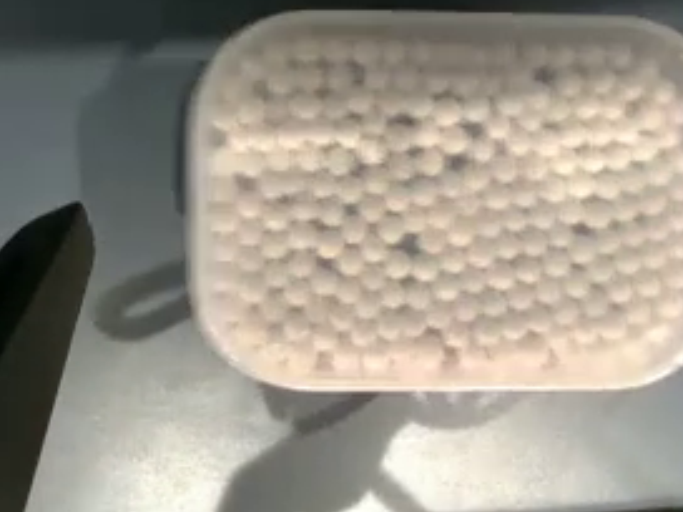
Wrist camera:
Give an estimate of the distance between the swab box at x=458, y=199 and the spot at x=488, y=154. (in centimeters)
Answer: Roughly 0.9 centimeters
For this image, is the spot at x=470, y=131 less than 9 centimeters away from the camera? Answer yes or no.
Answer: No
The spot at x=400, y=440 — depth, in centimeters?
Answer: Roughly 22.0 centimeters
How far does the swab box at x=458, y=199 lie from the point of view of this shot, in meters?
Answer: Roughly 0.138 meters
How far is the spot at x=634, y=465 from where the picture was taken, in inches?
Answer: Roughly 8.8 inches
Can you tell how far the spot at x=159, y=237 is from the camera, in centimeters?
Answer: Roughly 21.6 centimeters
